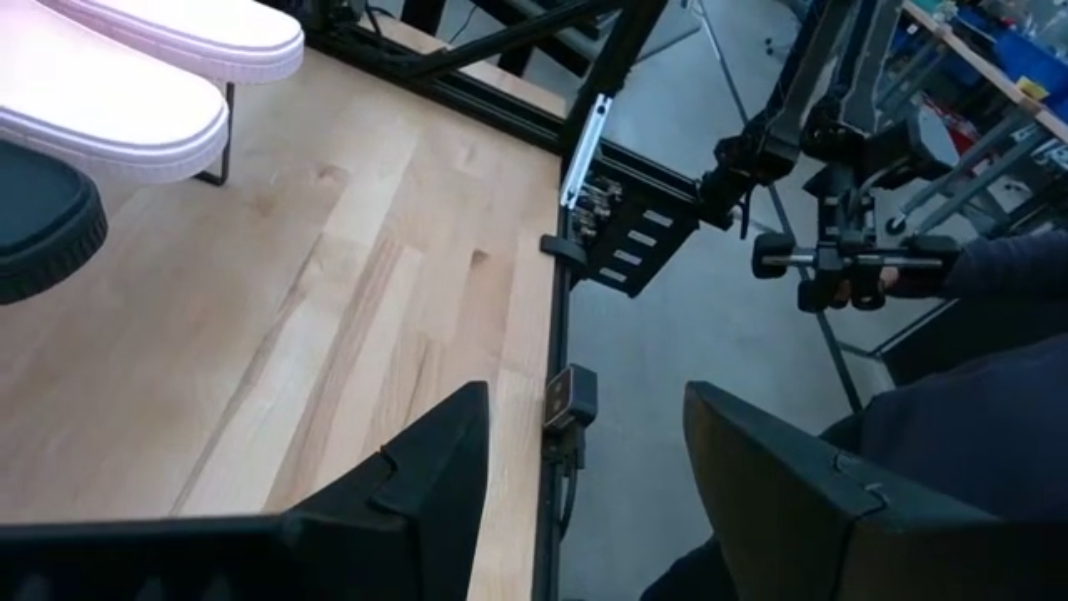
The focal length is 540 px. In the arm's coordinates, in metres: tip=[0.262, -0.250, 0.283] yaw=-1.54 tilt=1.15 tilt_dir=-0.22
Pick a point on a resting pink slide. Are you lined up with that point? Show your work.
Resting pink slide: at (112, 111)
Going straight down, the gripper lands: below the picture
Gap right in the picture ≈ -0.183 m
Gap up in the picture ≈ 0.201 m
Picture right, in the arm's axes = (cos(yaw), sin(yaw)) = (cos(-1.54), sin(-1.54)) = (0.031, -1.000)
Picture up, in the arm's axes = (-sin(yaw), cos(yaw)) = (1.000, 0.031)
Move = gap right × picture right + gap up × picture up = -0.183 × (0.031, -1.000) + 0.201 × (1.000, 0.031) = (0.195, 0.189) m
New position = tip + move = (0.262, -0.250) + (0.195, 0.189) = (0.457, -0.061) m
Length of the move = √(0.195² + 0.189²) = 0.272 m
Lined up (within 0.02 m)? 0.272 ≥ 0.02, so no
